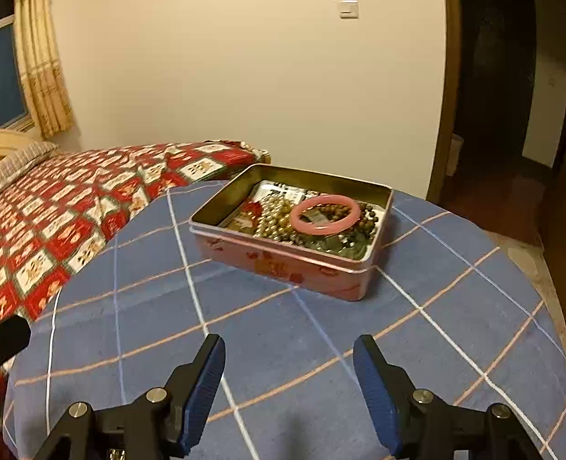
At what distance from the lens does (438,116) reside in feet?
3.56

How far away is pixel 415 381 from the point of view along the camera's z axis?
175mm

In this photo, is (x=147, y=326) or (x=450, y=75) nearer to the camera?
(x=147, y=326)

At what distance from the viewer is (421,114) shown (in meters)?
1.12

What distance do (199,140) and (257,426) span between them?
6.004ft

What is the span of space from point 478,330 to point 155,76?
6.764 feet

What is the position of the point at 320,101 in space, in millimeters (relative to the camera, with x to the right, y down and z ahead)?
(184, -653, 1304)

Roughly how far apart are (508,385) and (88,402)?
1.185ft

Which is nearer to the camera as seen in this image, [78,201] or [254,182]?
[254,182]

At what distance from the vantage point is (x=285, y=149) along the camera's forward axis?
5.078 ft

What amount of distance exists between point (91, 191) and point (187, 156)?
9.46 inches

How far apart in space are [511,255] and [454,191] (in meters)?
0.67

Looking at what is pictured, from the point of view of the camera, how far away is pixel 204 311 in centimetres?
25.4

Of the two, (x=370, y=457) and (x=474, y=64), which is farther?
(x=474, y=64)

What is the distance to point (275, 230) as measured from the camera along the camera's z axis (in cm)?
31.5

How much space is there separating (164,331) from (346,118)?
4.327 ft

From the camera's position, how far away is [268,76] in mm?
1331

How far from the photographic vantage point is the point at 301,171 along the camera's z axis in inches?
14.60

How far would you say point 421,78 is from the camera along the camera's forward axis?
102.2 centimetres

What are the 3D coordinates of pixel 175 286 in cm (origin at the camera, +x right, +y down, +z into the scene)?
(-11.6, 5.8, 28.3)

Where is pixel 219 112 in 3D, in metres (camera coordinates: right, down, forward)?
(-0.379, -0.718, 1.574)

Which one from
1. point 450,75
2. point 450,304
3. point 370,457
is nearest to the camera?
point 370,457

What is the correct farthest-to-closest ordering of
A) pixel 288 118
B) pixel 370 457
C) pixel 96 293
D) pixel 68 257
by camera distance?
1. pixel 288 118
2. pixel 68 257
3. pixel 96 293
4. pixel 370 457
